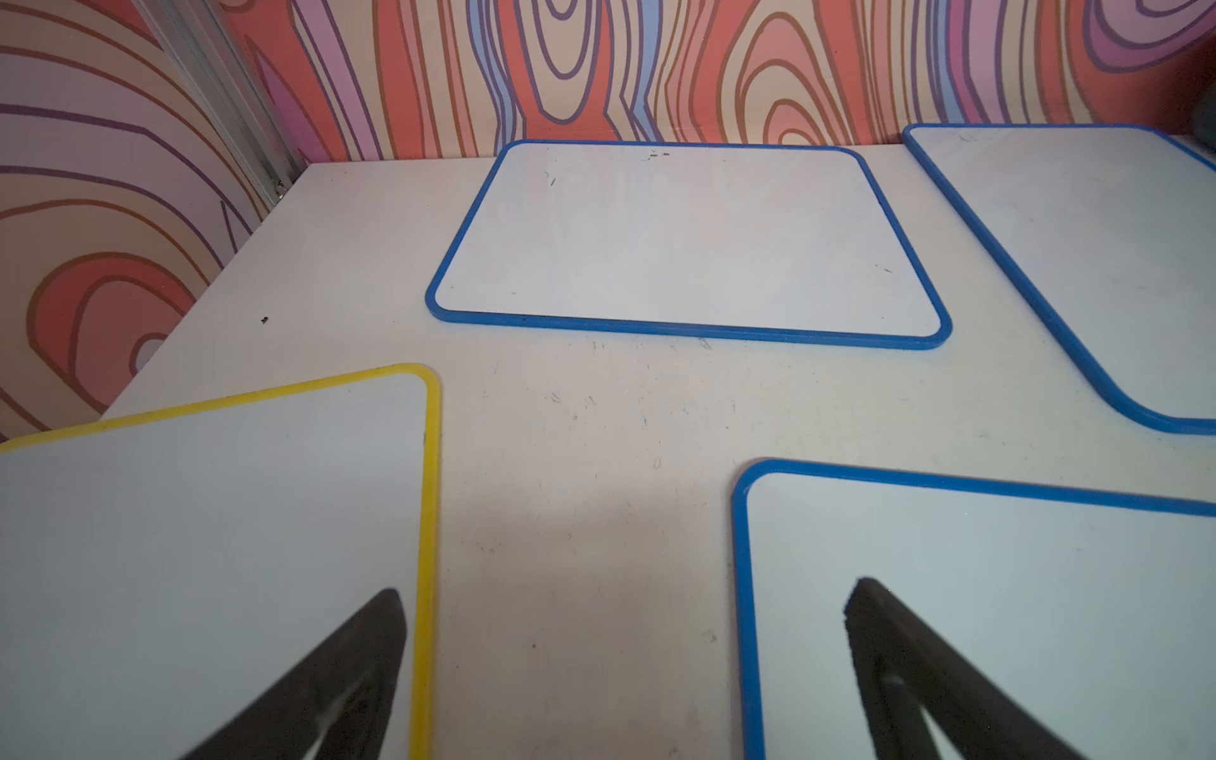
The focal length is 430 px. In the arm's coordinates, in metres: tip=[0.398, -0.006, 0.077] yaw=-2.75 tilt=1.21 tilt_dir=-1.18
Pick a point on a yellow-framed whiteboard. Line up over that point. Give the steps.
Yellow-framed whiteboard: pixel (197, 526)
Spot straight below the gripper: (611, 671)
Error right in the image ≈ -0.171 m
Error up in the image ≈ 0.048 m
Image right, in the arm's axes = (cos(yaw), sin(yaw)) = (cos(-2.75), sin(-2.75)) = (-0.924, -0.382)
Image up, in the arm's axes = (-sin(yaw), cos(yaw)) = (0.382, -0.924)
Move = error right × image right + error up × image up = -0.171 × (-0.924, -0.382) + 0.048 × (0.382, -0.924) = (0.176, 0.021) m
New position = tip + move = (0.398, -0.006) + (0.176, 0.021) = (0.574, 0.015) m
Length of the move = √(0.176² + 0.021²) = 0.177 m
Already lined up (within 0.02 m)? 0.177 ≥ 0.02, so no
